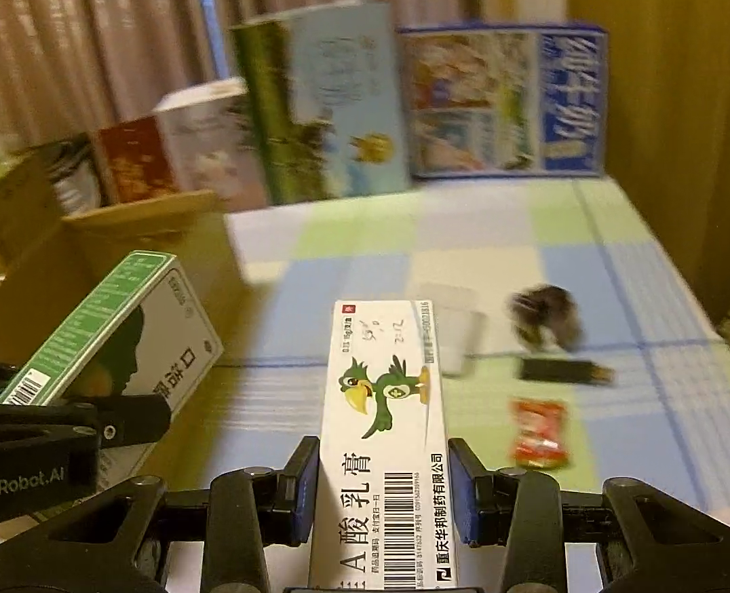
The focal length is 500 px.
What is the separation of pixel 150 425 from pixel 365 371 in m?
0.09

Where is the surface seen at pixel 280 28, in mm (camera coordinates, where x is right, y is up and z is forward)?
(-108, 340, 575)

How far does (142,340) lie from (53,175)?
1.54 metres

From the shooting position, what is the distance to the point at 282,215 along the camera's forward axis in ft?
2.33

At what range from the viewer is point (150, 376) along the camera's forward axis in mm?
185

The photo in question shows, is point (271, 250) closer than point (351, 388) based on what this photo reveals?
No

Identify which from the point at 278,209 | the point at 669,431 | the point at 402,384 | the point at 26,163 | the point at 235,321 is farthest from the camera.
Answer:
the point at 26,163

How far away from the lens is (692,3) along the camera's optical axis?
586 mm

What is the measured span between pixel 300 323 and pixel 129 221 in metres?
0.22

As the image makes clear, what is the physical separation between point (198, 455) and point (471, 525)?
34.2 cm

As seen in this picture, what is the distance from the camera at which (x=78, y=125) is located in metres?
1.59

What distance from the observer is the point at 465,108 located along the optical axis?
662mm

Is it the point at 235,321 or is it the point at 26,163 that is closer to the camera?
the point at 235,321

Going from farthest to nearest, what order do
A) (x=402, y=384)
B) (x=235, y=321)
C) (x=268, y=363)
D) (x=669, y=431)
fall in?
(x=235, y=321)
(x=268, y=363)
(x=669, y=431)
(x=402, y=384)

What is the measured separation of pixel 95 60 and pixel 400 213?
1.42 meters

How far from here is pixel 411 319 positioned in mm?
168

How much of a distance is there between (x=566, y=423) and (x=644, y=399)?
0.243 ft

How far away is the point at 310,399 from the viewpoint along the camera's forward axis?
0.42m

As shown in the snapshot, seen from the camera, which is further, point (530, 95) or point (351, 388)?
point (530, 95)

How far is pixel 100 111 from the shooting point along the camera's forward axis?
1512 mm

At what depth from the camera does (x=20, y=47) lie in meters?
1.44

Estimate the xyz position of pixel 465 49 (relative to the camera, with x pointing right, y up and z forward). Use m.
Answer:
(0.131, 0.331, 0.612)

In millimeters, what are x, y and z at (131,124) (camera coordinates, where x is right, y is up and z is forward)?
(-344, 258, 667)
